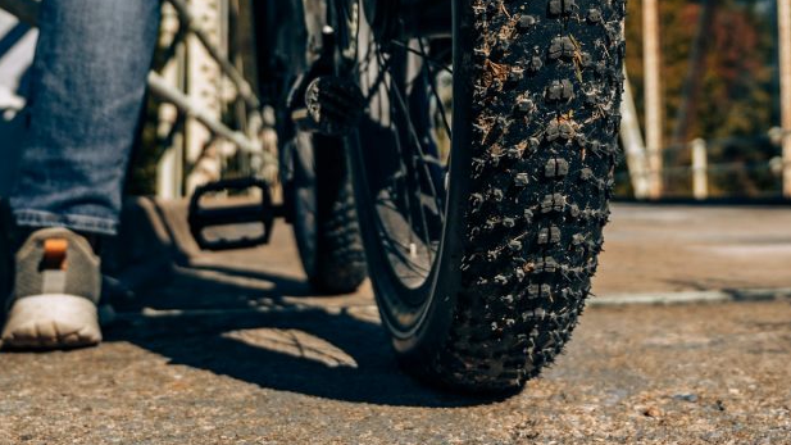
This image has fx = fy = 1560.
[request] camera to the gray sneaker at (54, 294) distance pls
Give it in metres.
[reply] 1.42 m
